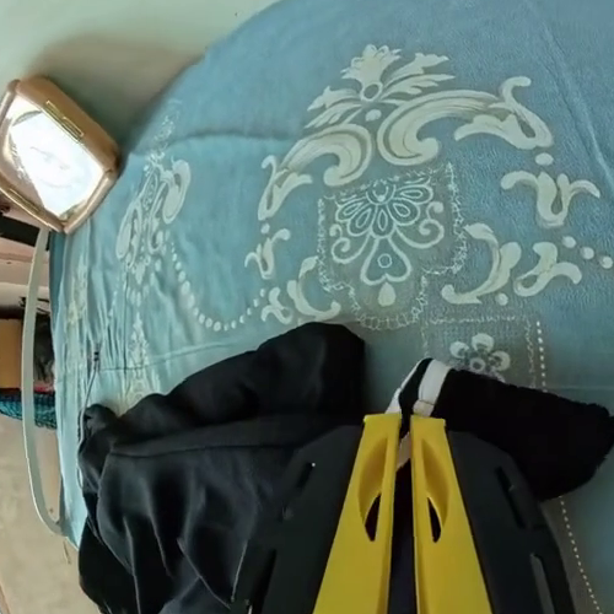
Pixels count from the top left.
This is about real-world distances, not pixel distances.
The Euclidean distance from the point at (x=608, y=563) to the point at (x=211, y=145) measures 49.6 cm.
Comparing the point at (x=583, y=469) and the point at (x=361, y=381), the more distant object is the point at (x=361, y=381).
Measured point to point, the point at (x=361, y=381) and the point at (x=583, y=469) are 13.5 cm apart.
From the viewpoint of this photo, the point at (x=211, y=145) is 38.9 cm away.
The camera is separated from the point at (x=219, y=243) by 33.5 cm.
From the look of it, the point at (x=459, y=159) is 19.7 cm from the camera.
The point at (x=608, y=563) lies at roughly 8.6 cm from the camera.
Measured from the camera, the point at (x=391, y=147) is 23.1 cm away.
